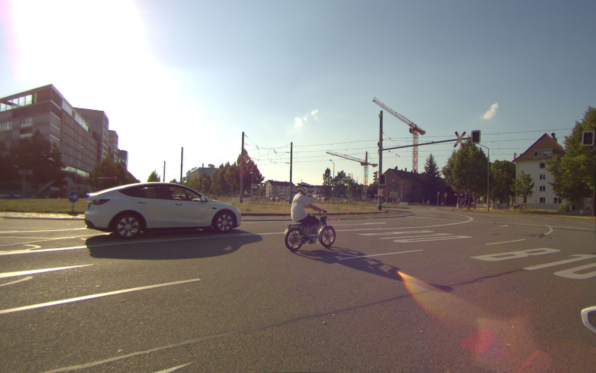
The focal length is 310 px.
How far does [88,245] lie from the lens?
7791 millimetres

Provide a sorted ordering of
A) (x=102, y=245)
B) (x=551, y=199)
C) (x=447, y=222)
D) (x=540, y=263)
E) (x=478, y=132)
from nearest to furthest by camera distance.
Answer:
(x=540, y=263)
(x=102, y=245)
(x=447, y=222)
(x=478, y=132)
(x=551, y=199)

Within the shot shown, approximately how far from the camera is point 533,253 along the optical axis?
8.21m

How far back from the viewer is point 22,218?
1314 centimetres

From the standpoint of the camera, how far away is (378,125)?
2747cm

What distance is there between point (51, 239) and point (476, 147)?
5683 cm

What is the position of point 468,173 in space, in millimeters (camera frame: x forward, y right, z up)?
(49851, 27482, 2318)

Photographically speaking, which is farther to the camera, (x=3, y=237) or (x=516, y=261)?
(x=3, y=237)

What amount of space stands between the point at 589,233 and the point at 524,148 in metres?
79.3

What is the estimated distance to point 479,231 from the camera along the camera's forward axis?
13.0 meters

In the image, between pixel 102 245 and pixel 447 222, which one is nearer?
pixel 102 245

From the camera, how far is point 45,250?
22.4 ft

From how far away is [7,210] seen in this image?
1571 centimetres

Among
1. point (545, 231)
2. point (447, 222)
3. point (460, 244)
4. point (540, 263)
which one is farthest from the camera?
point (447, 222)

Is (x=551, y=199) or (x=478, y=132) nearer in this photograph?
(x=478, y=132)

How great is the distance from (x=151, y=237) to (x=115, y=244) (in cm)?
108

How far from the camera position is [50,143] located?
5716 centimetres

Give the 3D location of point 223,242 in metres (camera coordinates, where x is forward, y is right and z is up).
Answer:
(8.45, -2.11, -1.43)

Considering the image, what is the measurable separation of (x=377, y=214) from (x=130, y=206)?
50.3 ft

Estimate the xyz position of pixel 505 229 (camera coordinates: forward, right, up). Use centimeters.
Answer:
(1421, 953, -181)

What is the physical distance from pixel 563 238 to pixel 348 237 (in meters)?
8.49

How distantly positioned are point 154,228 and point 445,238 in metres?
9.41

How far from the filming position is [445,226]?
14.6m
